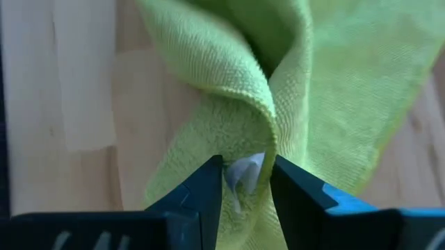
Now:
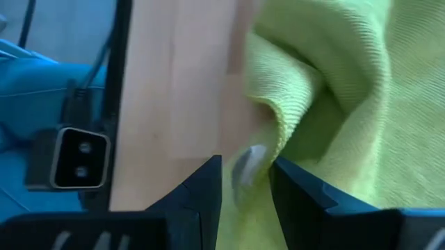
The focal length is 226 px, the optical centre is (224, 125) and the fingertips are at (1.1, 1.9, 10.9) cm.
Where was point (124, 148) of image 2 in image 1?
[18, 149]
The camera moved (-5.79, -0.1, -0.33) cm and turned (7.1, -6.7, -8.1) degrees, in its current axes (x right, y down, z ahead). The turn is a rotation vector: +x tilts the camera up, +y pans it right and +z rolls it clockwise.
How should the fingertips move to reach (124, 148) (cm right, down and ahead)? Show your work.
Match in image 1: (18, 149)
Lens distortion: small
Without the rotation = (18, 149) rotated by (-7.1, 6.7, 8.1) degrees = (57, 149)
Shift in x = 57 − 124 = -67 px
Pixels from centre = 57 − 224 = -167 px
Depth = (focal length × move right − pixels from centre × move ahead) ÷ shift = (226 × (-5.79) − (-167) × (-0.33)) ÷ (-67) = (-1308.54 − 55.11) ÷ (-67) = -1363.65 ÷ (-67) = 20.4 cm
Right of the camera = (x − centre x) × depth ÷ focal length = (124 − 224) × 20.4 ÷ 226 = -9.0 cm
Down from the camera = (y − centre y) × depth ÷ focal length = (148 − 125) × 20.4 ÷ 226 = 2.1 cm
From the fingertips = (right, down, depth) − fingertips = (-9.0, 2.1, 20.4) − (1.1, 1.9, 10.9) = (-10.1, 0.2, 9.5) cm
Between the fingers? no
